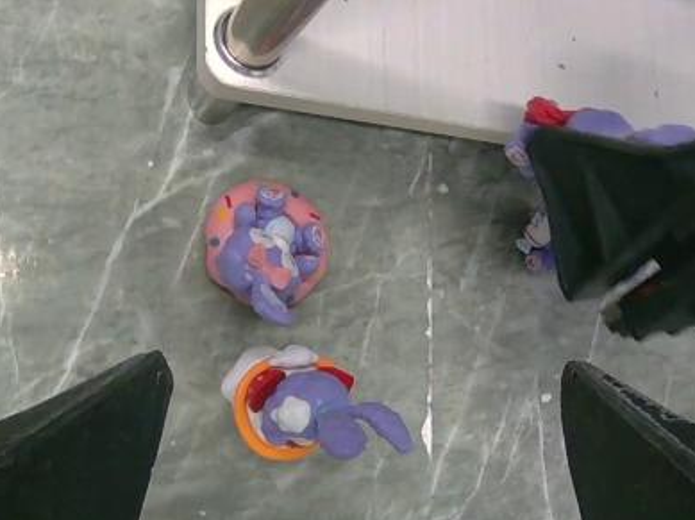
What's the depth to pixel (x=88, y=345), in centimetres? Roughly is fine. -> 31
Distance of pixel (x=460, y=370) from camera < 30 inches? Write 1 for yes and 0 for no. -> 1
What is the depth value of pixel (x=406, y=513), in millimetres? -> 369
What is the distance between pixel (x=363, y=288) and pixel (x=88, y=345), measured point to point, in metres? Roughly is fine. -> 0.14
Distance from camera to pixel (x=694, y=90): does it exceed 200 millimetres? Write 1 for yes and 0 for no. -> 1
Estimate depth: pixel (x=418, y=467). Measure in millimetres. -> 376
